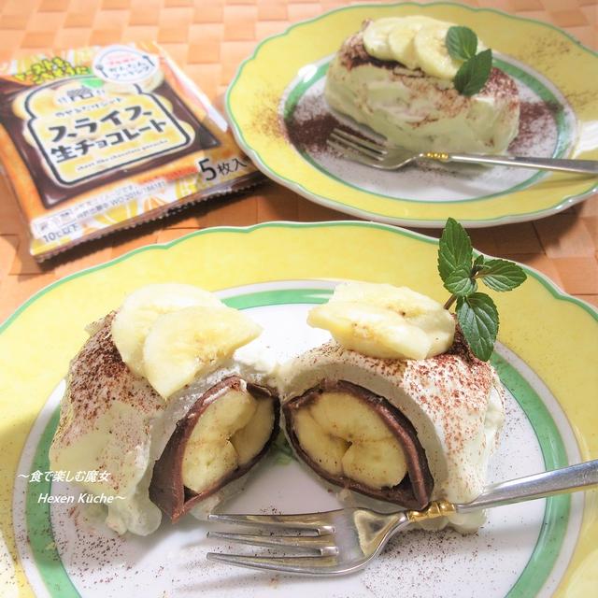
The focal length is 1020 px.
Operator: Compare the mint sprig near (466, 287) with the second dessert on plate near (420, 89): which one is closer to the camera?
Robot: The mint sprig is the nearer one.
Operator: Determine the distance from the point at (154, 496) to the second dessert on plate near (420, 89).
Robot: Estimated: 240 millimetres.
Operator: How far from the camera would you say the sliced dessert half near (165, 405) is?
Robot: Estimated at 300 millimetres.
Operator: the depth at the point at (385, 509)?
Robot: About 314 millimetres.
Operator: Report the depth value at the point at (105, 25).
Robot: Close to 572 millimetres.
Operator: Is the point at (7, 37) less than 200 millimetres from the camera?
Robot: no
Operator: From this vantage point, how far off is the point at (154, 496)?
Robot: It's 309 millimetres away.
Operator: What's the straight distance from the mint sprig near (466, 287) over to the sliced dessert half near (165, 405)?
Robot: About 99 millimetres, straight-line.
